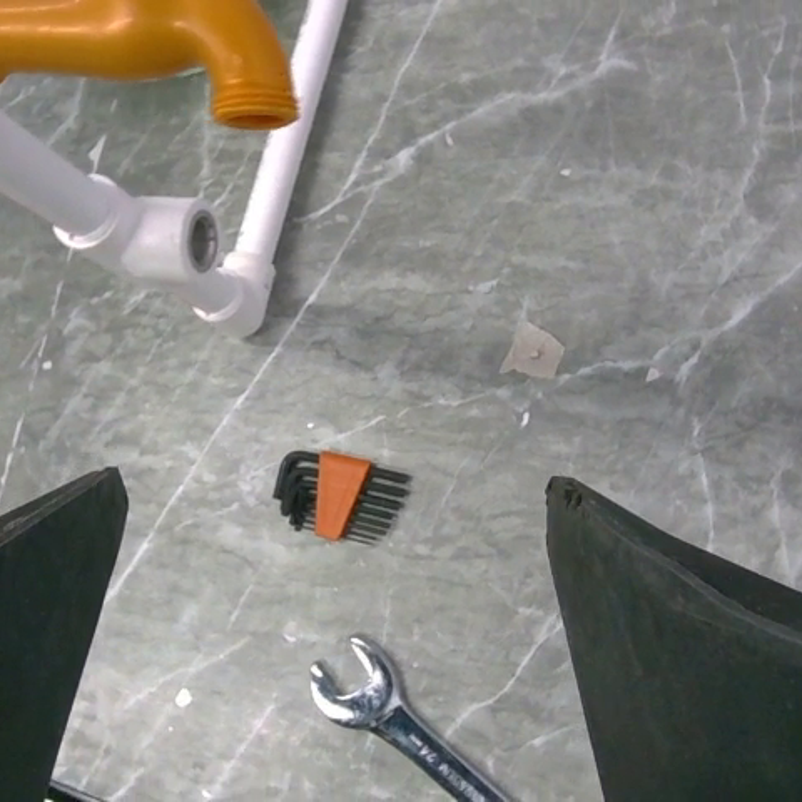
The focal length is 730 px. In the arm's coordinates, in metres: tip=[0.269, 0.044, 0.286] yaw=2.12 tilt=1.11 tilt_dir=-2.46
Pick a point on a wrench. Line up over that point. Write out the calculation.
Wrench: at (388, 715)
Where the gripper would land: (480, 533)
Error right in the image: about -0.055 m
Error up in the image: about -0.099 m
Image right, in the arm's axes = (cos(yaw), sin(yaw)) = (cos(2.12), sin(2.12)) = (-0.522, 0.853)
Image up, in the arm's axes = (-sin(yaw), cos(yaw)) = (-0.853, -0.522)
Move = error right * image right + error up * image up = -0.055 * (-0.522, 0.853) + (-0.099) * (-0.853, -0.522) = (0.113, 0.005) m
New position = tip + move = (0.269, 0.044) + (0.113, 0.005) = (0.382, 0.049) m
Distance to move = sqrt(0.113^2 + 0.005^2) = 0.113 m
Lined up before the move (within 0.02 m)? 0.113 >= 0.02, so no
